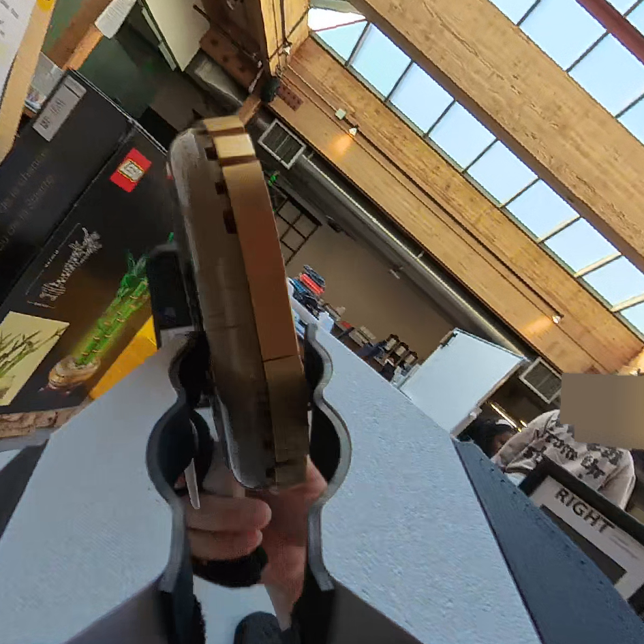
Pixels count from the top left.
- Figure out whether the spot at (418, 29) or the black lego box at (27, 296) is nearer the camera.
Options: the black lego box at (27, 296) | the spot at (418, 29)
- the black lego box at (27, 296)
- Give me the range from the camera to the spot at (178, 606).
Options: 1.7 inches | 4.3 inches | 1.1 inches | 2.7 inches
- 2.7 inches
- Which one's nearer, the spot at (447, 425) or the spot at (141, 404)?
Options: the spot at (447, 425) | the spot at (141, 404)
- the spot at (141, 404)
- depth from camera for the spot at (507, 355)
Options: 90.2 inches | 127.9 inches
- 127.9 inches
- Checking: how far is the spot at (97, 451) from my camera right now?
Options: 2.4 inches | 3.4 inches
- 3.4 inches
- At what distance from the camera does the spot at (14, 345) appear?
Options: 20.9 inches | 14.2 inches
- 14.2 inches
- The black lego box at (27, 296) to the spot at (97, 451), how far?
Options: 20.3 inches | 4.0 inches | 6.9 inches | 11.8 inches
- 11.8 inches
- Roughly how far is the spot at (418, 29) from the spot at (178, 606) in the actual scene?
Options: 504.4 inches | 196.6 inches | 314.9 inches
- 196.6 inches
